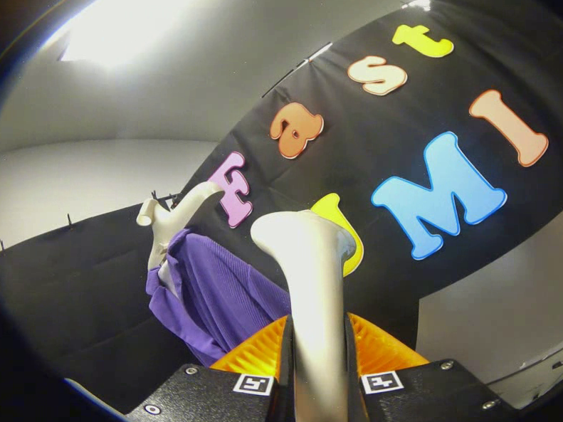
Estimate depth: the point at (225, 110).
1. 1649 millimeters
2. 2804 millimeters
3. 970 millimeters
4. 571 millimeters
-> 2. 2804 millimeters
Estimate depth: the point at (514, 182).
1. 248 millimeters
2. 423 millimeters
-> 2. 423 millimeters
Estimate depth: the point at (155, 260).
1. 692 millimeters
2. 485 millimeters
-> 2. 485 millimeters
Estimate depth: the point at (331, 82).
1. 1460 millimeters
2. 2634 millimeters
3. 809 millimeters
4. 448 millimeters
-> 3. 809 millimeters
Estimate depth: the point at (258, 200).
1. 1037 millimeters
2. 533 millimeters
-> 1. 1037 millimeters
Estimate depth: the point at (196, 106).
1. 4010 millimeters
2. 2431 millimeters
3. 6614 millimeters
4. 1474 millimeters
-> 2. 2431 millimeters
